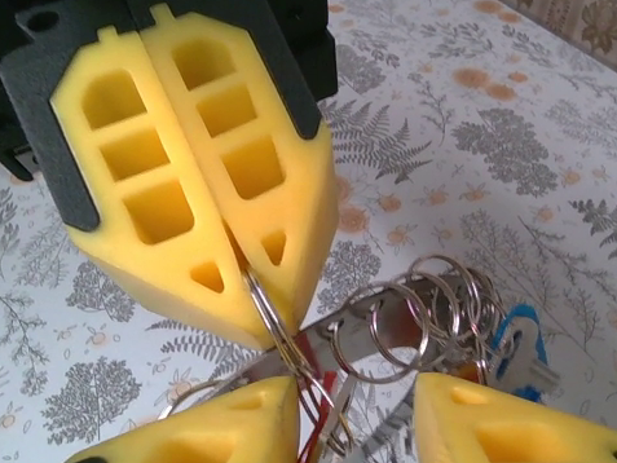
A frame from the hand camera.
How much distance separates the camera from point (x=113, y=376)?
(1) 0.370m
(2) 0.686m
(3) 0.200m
(1)
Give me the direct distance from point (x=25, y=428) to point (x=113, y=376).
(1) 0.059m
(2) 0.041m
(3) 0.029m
(1)
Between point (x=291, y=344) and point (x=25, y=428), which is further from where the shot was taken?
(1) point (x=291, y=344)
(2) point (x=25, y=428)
(2)
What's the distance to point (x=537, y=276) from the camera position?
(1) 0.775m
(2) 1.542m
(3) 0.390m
(3)
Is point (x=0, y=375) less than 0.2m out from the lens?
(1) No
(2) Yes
(1)
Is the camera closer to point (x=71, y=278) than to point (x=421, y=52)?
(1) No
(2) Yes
(2)
